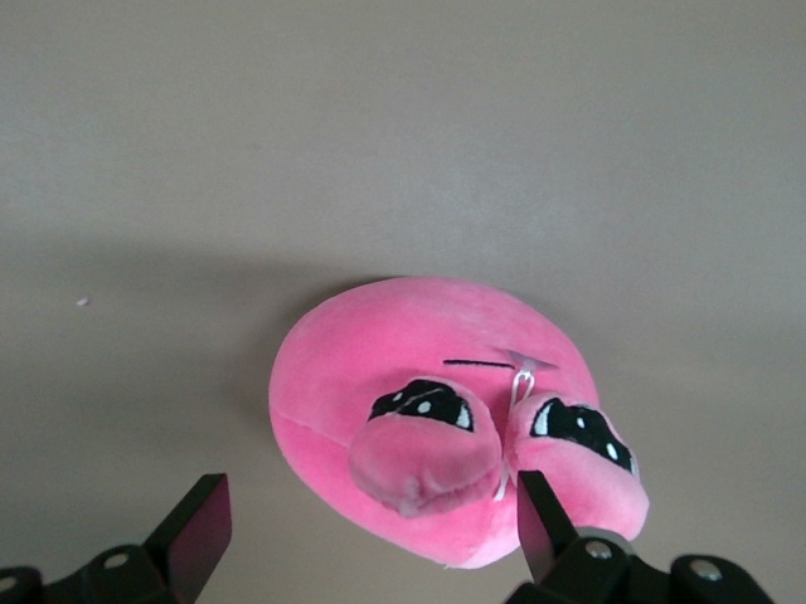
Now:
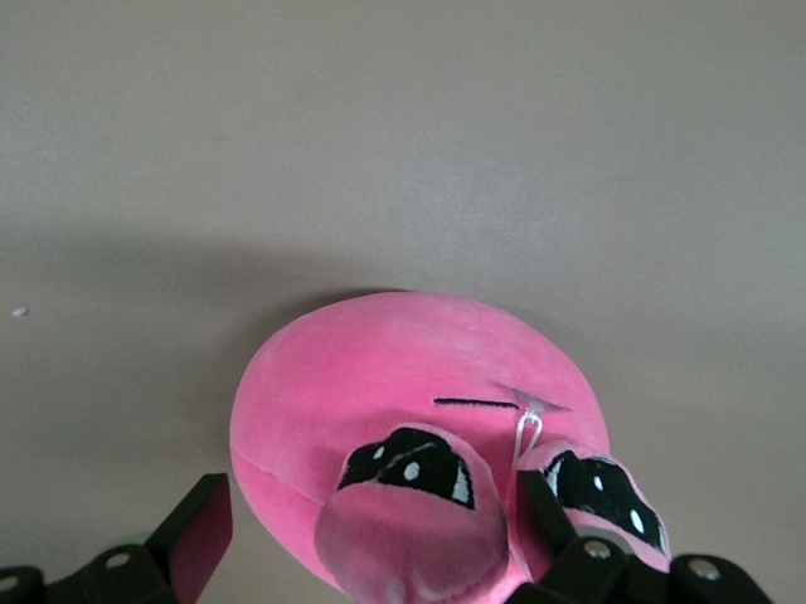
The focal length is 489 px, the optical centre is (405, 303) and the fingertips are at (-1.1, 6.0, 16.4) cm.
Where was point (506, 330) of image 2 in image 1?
[506, 306]
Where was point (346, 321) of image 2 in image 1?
[368, 300]
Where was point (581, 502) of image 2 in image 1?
[566, 435]
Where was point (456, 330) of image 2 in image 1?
[462, 306]
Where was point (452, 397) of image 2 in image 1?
[458, 358]
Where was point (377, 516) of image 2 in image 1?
[397, 436]
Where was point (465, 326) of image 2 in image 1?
[469, 303]
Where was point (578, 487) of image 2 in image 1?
[564, 425]
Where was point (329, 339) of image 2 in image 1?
[353, 314]
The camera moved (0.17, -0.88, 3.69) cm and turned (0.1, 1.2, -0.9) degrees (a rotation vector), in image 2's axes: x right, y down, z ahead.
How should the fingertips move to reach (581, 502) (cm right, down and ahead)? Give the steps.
Match in image 1: (566, 435)
Lens distortion: small
Corrected for the turn = (566, 435) rotated by (-0.1, -1.2, 0.9) degrees = (553, 437)
Shift in y = 437 - 502 = -65 px
Pixels from centre = 437 - 303 = 134 px
Depth = (focal length * move down - pixels from centre * move ahead) / shift = (489 * (-0.88) - 134 * 3.69) / (-65) = (-430.32 - 494.46) / (-65) = -924.78 / (-65) = 14.2 cm
Right of the camera = (x - centre x) * depth / focal length = (581 - 405) * 14.2 / 489 = 5.1 cm
Down from the camera = (y - centre y) * depth / focal length = (502 - 303) * 14.2 / 489 = 5.8 cm
From the fingertips = (right, down, depth) - fingertips = (5.1, 5.8, 14.2) - (-1.1, 6.0, 16.4) = (6.2, -0.2, -2.2) cm
If I closed now, would that point be between the fingertips? no
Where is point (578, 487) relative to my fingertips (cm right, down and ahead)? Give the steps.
Match in image 1: (564, 425)
Lens distortion: small
Corrected for the turn = (564, 425) rotated by (-0.1, -1.2, 0.9) degrees = (551, 427)
Shift in y = 427 - 487 = -60 px
Pixels from centre = 427 - 303 = 124 px
Depth = (focal length * move down - pixels from centre * move ahead) / shift = (489 * (-0.88) - 124 * 3.69) / (-60) = (-430.32 - 457.56) / (-60) = -887.88 / (-60) = 14.8 cm
Right of the camera = (x - centre x) * depth / focal length = (578 - 405) * 14.8 / 489 = 5.2 cm
Down from the camera = (y - centre y) * depth / focal length = (487 - 303) * 14.8 / 489 = 5.6 cm
From the fingertips = (right, down, depth) - fingertips = (5.2, 5.6, 14.8) - (-1.1, 6.0, 16.4) = (6.3, -0.4, -1.6) cm
If I closed now, would that point be between the fingertips? no
